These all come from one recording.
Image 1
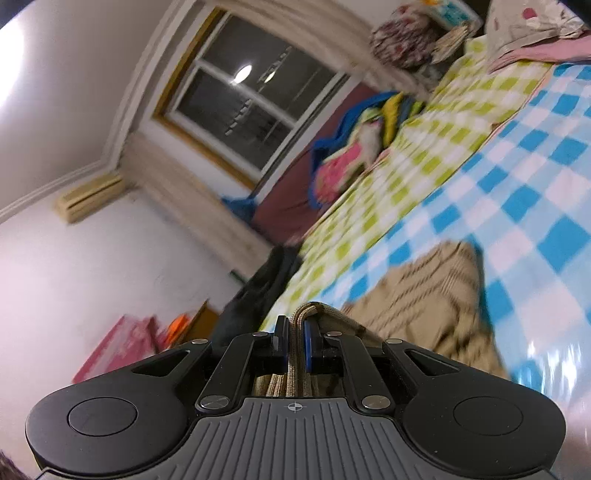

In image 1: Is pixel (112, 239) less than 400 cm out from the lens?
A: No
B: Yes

B

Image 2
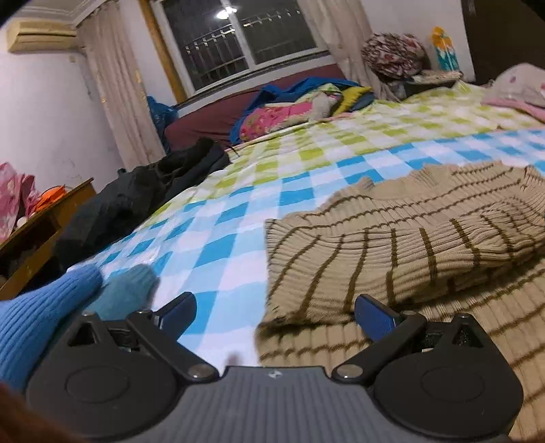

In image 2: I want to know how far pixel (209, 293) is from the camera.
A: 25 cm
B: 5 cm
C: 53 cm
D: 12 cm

A

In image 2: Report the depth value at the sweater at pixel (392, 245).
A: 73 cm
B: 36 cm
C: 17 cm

C

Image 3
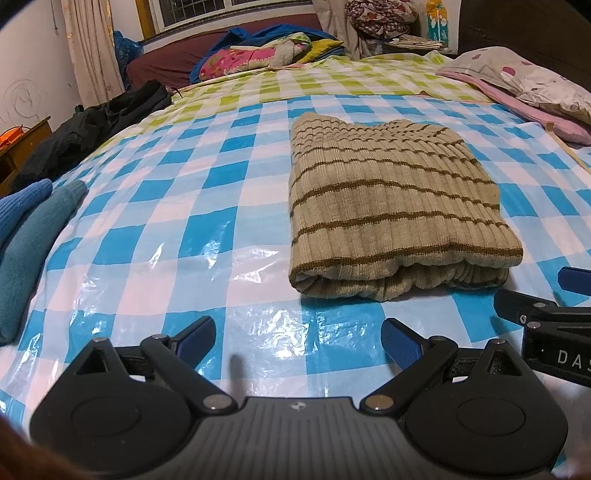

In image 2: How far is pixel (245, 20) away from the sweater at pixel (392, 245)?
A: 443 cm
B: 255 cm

B

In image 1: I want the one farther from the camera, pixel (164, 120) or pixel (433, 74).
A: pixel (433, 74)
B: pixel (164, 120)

B

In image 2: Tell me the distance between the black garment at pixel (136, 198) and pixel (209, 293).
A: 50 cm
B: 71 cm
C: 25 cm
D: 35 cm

A

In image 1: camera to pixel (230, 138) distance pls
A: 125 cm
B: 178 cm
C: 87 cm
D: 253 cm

D

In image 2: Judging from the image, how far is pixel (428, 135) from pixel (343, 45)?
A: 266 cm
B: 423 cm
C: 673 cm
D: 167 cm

D

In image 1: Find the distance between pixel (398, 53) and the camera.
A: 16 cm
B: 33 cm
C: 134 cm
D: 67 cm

C

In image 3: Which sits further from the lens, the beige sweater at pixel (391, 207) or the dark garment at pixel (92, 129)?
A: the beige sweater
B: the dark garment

B

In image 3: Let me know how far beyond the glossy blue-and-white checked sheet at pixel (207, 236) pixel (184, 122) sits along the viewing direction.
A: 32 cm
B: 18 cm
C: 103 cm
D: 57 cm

A

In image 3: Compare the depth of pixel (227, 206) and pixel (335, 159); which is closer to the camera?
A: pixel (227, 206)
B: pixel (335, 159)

B

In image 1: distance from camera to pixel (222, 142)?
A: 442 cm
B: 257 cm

B

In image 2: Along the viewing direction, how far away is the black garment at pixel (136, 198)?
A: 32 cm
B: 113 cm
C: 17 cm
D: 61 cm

D

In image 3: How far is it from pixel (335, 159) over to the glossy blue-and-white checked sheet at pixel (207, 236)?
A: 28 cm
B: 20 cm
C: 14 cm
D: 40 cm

C

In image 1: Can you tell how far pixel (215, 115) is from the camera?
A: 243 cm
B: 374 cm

A

